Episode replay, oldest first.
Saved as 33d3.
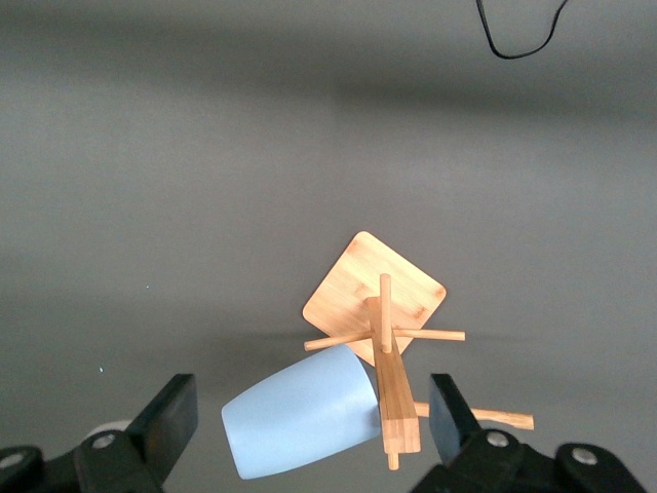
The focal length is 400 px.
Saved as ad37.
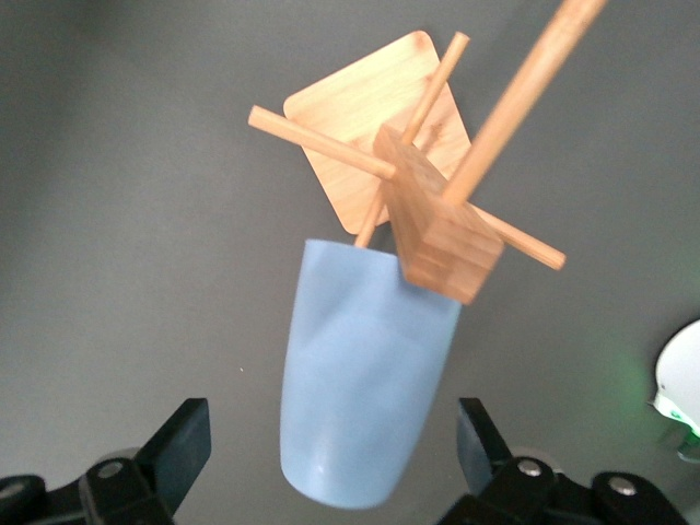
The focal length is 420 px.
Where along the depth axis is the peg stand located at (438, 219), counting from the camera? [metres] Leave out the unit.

0.137

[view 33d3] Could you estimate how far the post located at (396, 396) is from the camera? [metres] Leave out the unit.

0.297

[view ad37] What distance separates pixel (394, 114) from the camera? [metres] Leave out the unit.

0.438

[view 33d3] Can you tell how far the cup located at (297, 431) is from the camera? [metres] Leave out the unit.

0.278

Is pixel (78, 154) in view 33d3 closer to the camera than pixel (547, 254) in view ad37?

no

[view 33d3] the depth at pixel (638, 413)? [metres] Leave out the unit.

0.612

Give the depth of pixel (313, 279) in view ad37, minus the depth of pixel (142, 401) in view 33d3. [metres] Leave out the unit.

-0.471

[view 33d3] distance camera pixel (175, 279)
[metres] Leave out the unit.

0.620

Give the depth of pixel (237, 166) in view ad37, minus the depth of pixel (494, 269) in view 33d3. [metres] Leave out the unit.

-0.127

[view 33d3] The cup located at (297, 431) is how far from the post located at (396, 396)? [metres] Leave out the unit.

0.077

